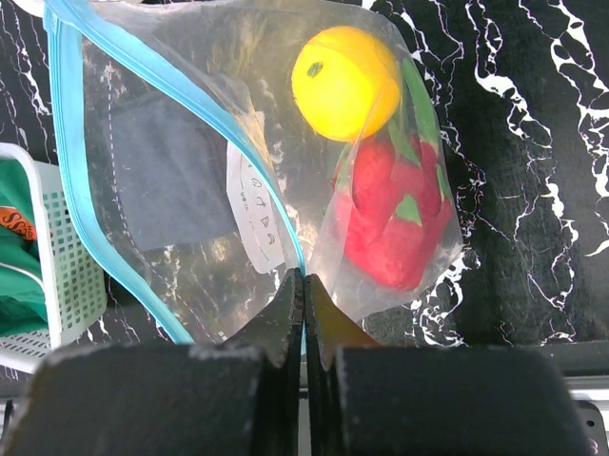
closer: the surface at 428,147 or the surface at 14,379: The surface at 428,147.
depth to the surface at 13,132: 20.5 inches.
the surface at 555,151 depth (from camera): 11.8 inches.
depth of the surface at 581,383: 12.9 inches.
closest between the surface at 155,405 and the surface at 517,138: The surface at 155,405.
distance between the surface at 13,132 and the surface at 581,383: 29.1 inches.
